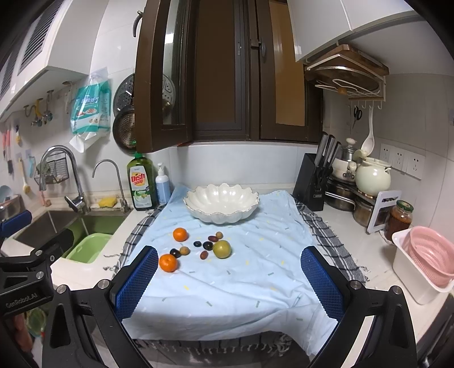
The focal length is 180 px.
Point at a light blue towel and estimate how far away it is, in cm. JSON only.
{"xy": [259, 289], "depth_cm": 33.2}
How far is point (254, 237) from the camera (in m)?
0.526
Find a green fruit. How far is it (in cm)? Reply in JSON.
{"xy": [221, 248], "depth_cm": 43.1}
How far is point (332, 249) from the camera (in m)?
0.447
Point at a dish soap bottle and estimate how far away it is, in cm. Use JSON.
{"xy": [141, 177], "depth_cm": 63.6}
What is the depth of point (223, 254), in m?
0.430
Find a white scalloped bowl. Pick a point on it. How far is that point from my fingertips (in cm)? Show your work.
Where the fingertips would meet: pixel (231, 242), depth ≈ 12.9 cm
White scalloped bowl: pixel (224, 203), depth ≈ 73.5 cm
Ahead = object depth − fingertip depth = 73.5 − 12.9 = 60.6 cm
Right of the fingertips ≈ -2.2 cm
Down from the fingertips ≈ 0.1 cm
Distance = √(ahead² + right² + down²) = √(60.6² + (-2.2)² + 0.1²) = 60.6 cm
